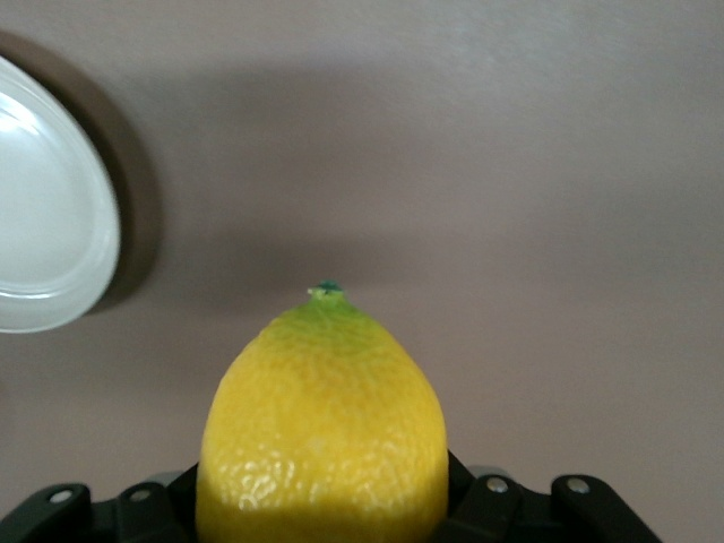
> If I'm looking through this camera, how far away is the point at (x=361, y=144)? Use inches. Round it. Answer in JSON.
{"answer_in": 11}
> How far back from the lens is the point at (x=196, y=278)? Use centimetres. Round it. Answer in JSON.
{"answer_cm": 32}
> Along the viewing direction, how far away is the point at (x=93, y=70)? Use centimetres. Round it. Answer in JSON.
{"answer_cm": 26}
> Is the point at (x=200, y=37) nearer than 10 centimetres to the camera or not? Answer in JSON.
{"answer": false}
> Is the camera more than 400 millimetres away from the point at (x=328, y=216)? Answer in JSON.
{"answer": false}
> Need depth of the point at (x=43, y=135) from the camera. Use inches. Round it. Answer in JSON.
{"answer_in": 11}
